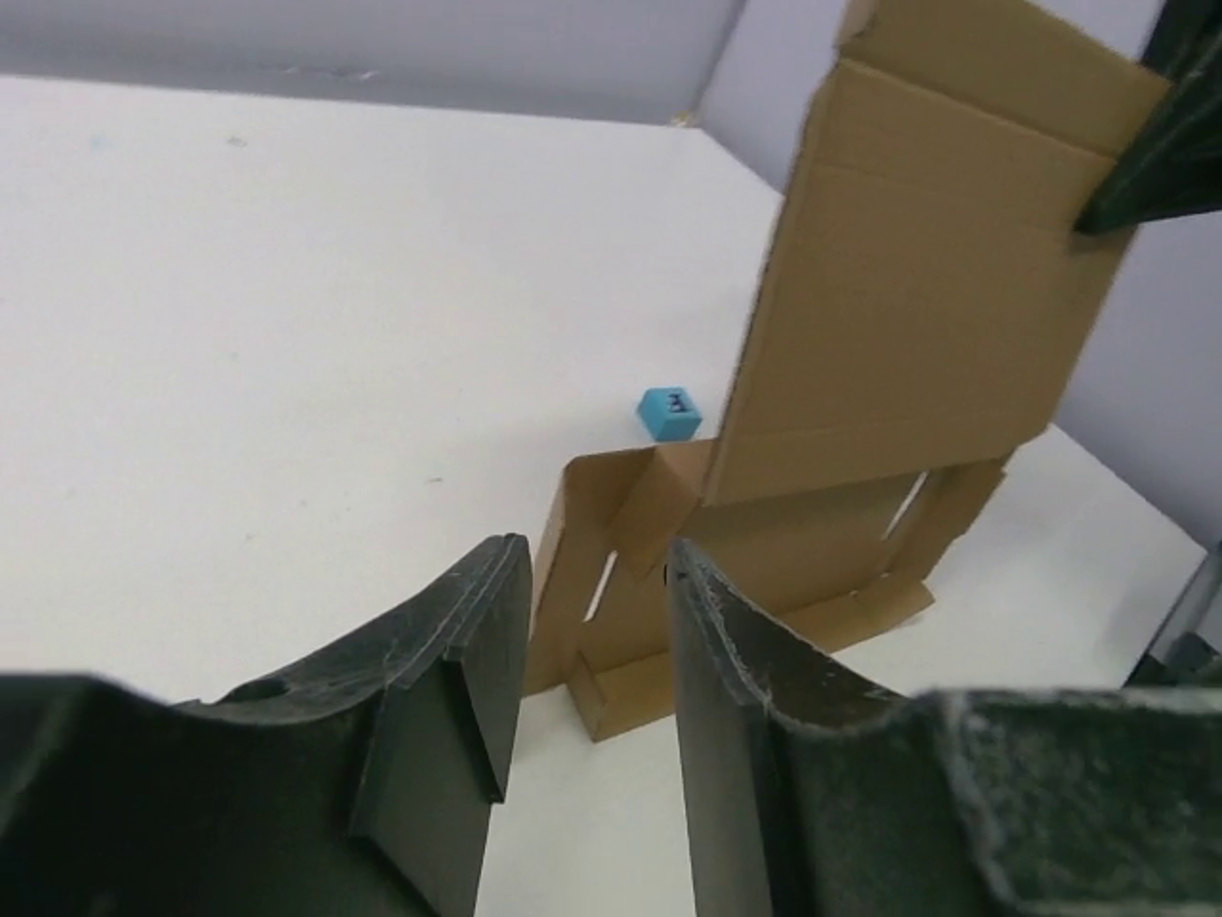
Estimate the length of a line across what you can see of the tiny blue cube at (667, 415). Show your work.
Physical span ~ 3.8 cm
Opposite edges: (638, 415), (699, 415)
Span in pixels = 699 - 638 = 61 px
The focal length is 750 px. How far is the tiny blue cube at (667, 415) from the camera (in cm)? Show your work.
Depth = focal length * physical span / span in pixels = 750 * 3.8 / 61 = 46.7 cm
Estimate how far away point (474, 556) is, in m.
0.128
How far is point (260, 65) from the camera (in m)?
0.602
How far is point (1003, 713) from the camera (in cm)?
3.5
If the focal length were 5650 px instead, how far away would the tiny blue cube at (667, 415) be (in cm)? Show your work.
Depth = focal length * physical span / span in pixels = 5650 * 3.8 / 61 = 352.0 cm
